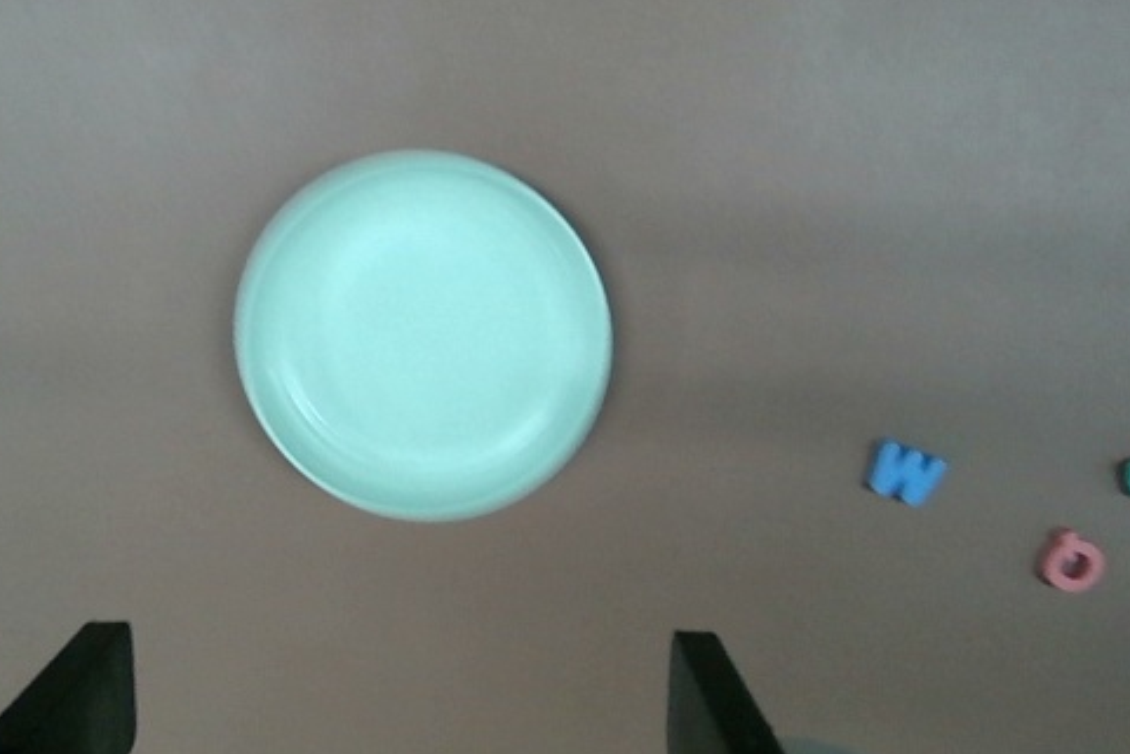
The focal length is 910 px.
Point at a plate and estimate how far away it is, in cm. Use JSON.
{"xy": [424, 311], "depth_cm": 50.9}
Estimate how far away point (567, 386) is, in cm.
51.0
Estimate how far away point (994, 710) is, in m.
0.566
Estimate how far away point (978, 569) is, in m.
0.547
